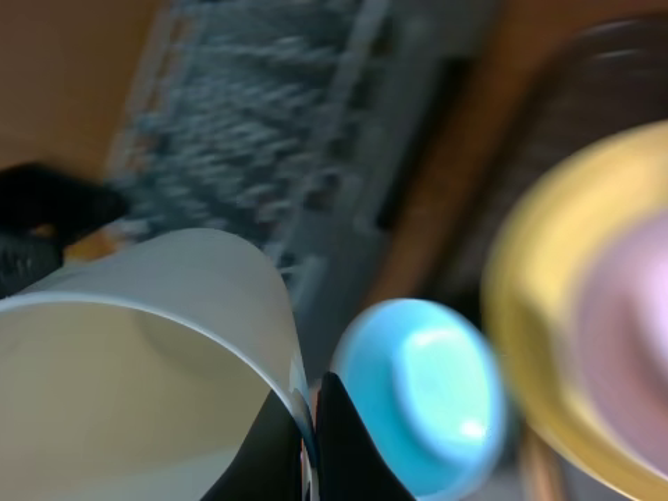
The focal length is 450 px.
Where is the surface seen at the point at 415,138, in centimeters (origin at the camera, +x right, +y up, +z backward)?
(6.6, 9.1, -37.4)

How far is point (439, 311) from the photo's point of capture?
286 mm

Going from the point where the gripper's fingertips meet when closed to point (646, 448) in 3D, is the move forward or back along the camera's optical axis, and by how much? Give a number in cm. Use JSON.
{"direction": "forward", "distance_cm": 11.1}

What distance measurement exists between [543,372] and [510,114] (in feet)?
0.578

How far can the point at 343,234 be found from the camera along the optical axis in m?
0.359

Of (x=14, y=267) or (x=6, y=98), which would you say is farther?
(x=6, y=98)

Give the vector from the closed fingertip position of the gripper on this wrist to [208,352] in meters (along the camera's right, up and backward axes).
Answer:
(-0.030, 0.004, -0.036)

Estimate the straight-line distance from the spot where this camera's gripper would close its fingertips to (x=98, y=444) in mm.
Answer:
53

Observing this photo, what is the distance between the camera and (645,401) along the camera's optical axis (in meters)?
0.231

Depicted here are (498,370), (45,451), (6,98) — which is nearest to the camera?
(45,451)

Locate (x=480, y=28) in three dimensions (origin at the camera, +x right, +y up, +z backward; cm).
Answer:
(11.3, 17.1, -35.5)

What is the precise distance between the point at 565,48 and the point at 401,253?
0.181 m

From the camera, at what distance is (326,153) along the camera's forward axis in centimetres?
32.7

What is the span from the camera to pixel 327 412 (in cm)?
7.5

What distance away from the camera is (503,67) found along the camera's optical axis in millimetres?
343

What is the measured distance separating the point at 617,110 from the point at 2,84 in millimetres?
852

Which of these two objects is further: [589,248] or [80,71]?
[80,71]

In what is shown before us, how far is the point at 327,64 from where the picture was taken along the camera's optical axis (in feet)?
1.543

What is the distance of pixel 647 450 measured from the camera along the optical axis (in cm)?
20.5

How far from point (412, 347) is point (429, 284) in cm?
4.9

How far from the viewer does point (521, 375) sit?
0.270 metres

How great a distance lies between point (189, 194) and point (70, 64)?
1.184 ft

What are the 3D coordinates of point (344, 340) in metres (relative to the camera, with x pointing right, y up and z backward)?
(0.008, -0.079, -0.402)

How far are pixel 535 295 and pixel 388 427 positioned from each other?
5.35 inches

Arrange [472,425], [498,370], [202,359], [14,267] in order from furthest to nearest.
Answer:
[472,425], [498,370], [14,267], [202,359]

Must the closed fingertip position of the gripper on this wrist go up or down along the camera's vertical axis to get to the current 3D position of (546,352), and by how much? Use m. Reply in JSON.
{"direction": "down", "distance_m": 0.025}

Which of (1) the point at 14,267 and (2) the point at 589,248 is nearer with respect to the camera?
(1) the point at 14,267
